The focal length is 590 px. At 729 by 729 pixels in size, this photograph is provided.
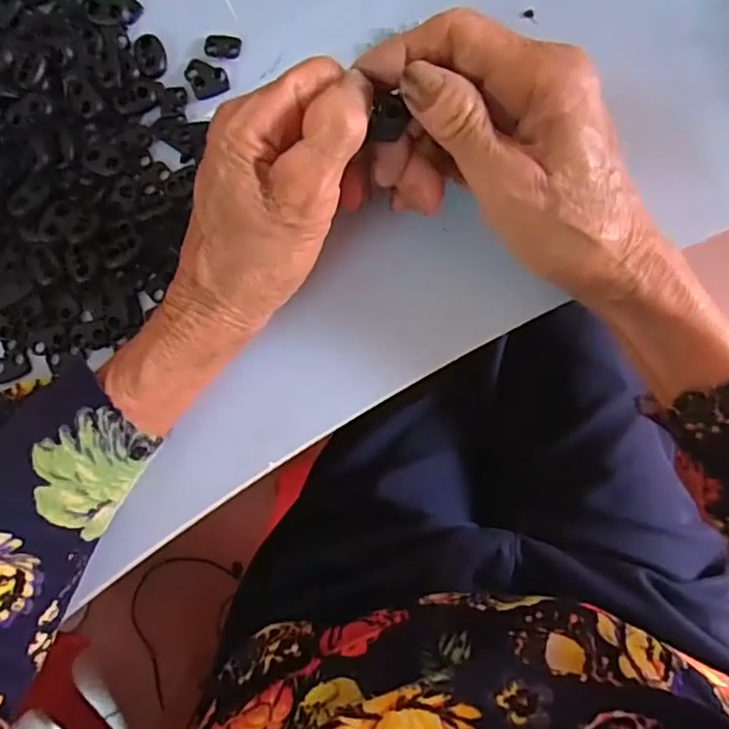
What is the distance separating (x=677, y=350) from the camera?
0.24 meters

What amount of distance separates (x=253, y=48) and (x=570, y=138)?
0.17 m

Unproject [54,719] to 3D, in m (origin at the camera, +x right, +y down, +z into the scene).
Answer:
(-0.491, 0.561, 0.921)

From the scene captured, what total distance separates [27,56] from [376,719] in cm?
36.2

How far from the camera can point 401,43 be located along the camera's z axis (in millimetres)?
222

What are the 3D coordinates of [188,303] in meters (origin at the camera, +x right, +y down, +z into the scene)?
(-0.068, -0.024, 0.227)

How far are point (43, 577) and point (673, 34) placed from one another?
362 mm

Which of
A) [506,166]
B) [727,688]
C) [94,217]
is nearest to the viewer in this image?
[506,166]

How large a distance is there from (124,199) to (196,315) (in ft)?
0.31

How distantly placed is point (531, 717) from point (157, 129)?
327 mm

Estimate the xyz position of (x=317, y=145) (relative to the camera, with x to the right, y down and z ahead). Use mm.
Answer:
(-17, -78, 211)

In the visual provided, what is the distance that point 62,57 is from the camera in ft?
0.93

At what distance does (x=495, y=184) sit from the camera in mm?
217

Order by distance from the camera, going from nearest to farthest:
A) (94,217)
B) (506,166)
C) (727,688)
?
(506,166) < (94,217) < (727,688)

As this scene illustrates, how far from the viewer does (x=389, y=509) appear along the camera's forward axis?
0.40 m

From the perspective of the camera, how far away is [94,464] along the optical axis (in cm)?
22.9

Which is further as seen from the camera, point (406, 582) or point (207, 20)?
point (406, 582)

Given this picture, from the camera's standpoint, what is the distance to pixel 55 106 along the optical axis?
0.932ft

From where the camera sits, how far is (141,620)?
38.34 inches

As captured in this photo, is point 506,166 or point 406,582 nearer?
point 506,166

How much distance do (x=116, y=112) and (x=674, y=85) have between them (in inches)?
10.35

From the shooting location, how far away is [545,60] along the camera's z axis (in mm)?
210
